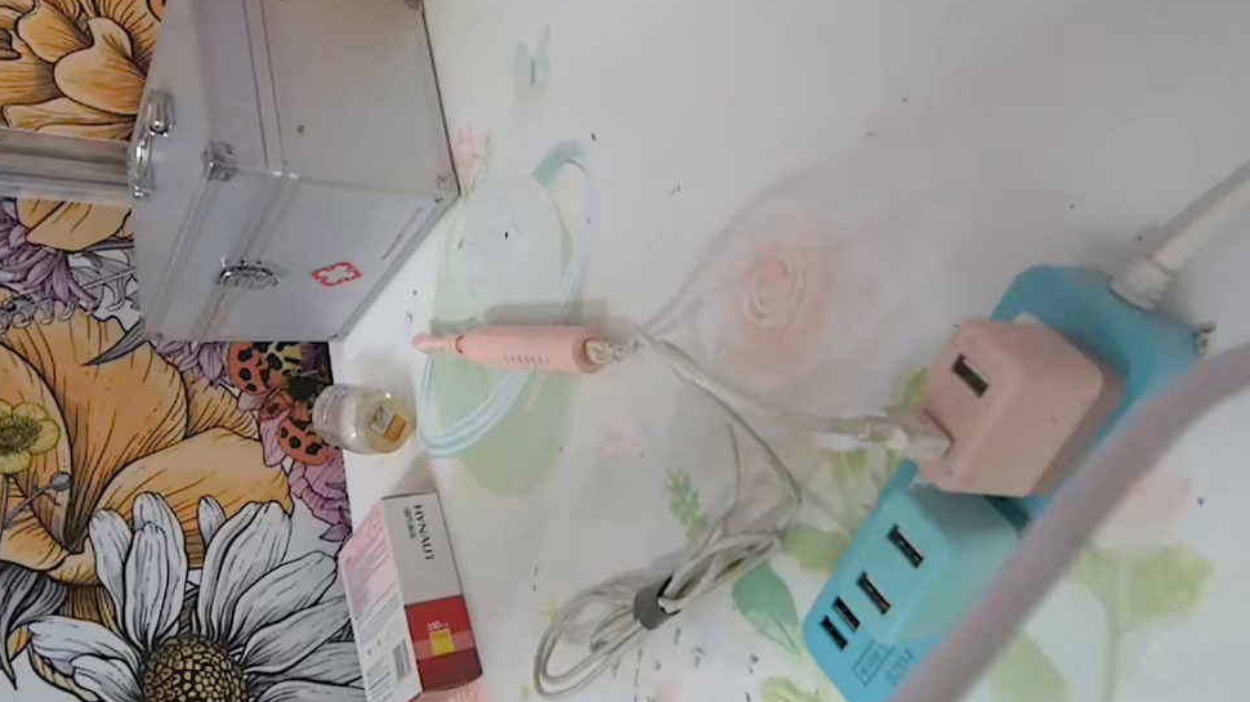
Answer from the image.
The small plug seen at column 1026, row 394 measures 0.050m across.
As far as I can tell, the small plug seen at column 1026, row 394 is 0.220m from the camera.
